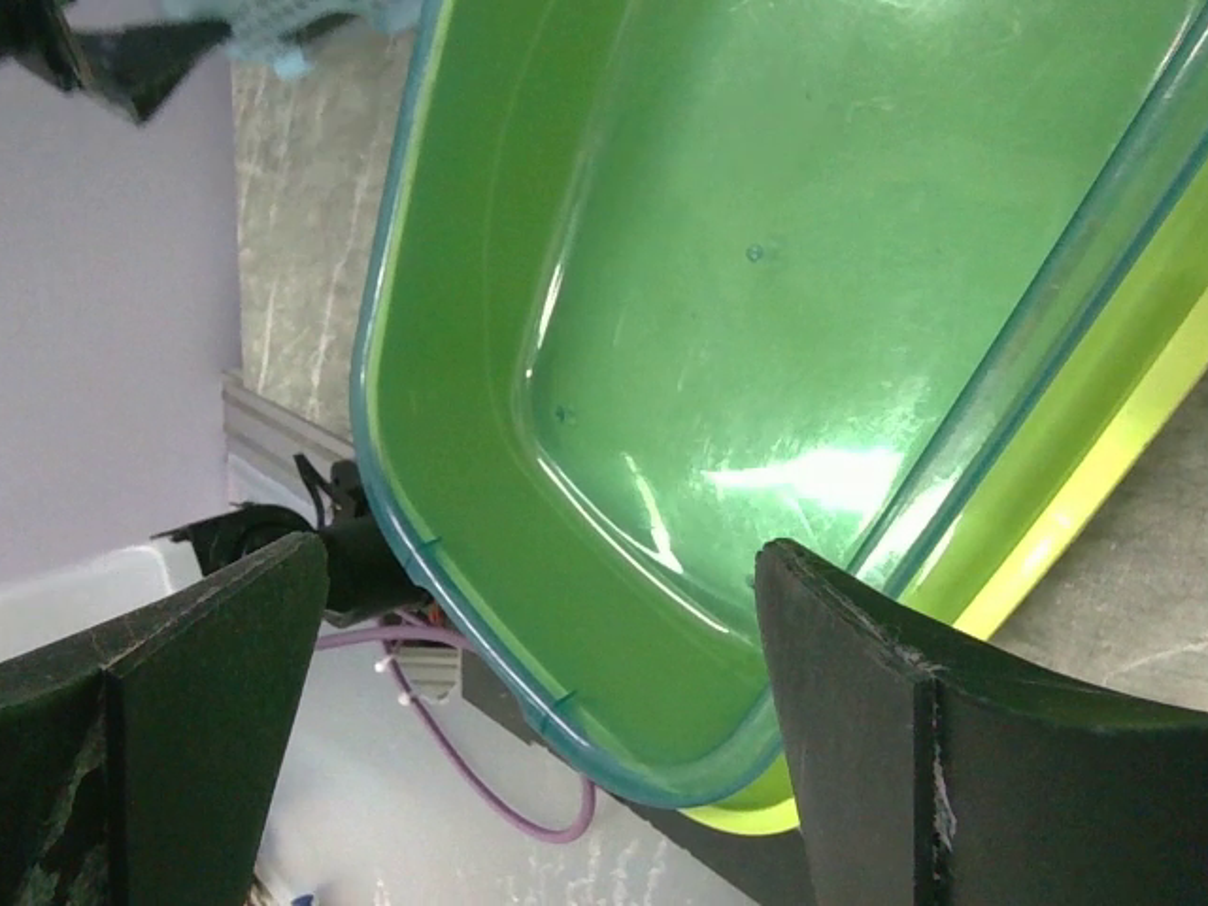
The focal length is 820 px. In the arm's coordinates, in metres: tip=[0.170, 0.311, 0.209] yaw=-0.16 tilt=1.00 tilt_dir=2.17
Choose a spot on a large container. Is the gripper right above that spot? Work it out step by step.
Large container: pixel (765, 287)
Spot straight below the gripper: (978, 422)
Gap right in the picture ≈ -0.085 m
Gap up in the picture ≈ 0.044 m
Picture right, in the arm's axes = (cos(yaw), sin(yaw)) = (cos(-0.16), sin(-0.16)) = (0.987, -0.159)
Picture up, in the arm's axes = (-sin(yaw), cos(yaw)) = (0.159, 0.987)
Move = gap right × picture right + gap up × picture up = -0.085 × (0.987, -0.159) + 0.044 × (0.159, 0.987) = (-0.077, 0.057) m
Goal = tip + move = (0.170, 0.311) + (-0.077, 0.057) = (0.093, 0.368) m
Length of the move = √((-0.077)² + 0.057²) = 0.096 m
Lined up (within 0.02 m)? 0.096 ≥ 0.02, so no
